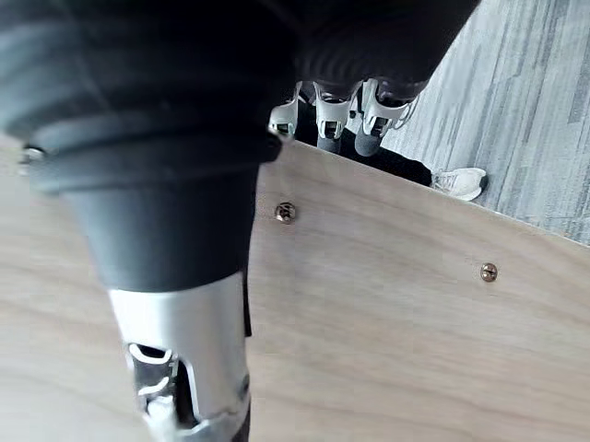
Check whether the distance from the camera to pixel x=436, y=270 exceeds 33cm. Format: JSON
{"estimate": false}
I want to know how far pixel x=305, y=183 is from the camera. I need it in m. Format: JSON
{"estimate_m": 0.134}
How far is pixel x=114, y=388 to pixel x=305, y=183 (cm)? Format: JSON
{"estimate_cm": 11.8}
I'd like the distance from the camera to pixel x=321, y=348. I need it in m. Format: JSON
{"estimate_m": 0.134}
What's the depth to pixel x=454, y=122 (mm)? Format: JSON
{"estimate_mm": 1040}
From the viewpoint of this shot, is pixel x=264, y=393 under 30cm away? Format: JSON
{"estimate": true}
